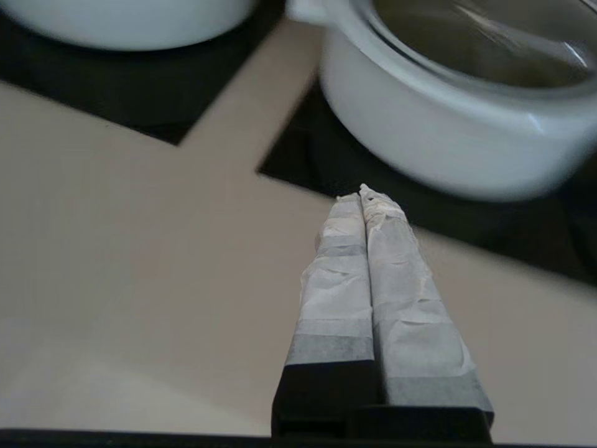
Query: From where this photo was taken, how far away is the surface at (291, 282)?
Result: 32.4 centimetres
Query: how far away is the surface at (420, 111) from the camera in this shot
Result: 34.2 centimetres
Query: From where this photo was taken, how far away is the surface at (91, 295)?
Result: 31.1 centimetres
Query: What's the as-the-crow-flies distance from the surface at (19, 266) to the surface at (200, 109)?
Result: 21.6 centimetres
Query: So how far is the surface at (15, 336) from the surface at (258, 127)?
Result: 26.7 centimetres
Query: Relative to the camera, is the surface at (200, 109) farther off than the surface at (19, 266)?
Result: yes
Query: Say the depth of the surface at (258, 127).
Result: 41.6 centimetres
